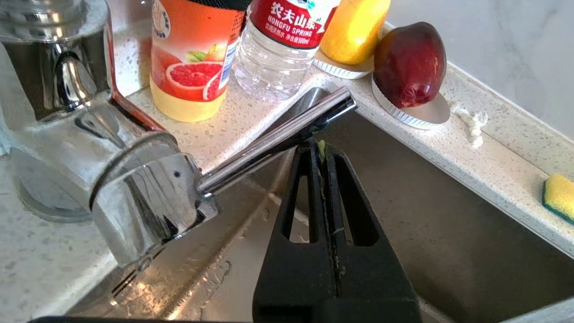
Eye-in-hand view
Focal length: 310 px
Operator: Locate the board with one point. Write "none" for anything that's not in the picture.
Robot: none
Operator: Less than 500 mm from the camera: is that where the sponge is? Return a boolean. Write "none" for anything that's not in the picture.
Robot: true
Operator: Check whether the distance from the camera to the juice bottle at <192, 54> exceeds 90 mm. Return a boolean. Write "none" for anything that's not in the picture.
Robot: true
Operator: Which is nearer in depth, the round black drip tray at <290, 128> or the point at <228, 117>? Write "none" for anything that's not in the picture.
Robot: none
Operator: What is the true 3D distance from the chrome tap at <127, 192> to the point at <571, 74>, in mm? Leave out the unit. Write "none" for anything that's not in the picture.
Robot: 484
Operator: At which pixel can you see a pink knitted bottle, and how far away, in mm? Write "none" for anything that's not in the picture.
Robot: none
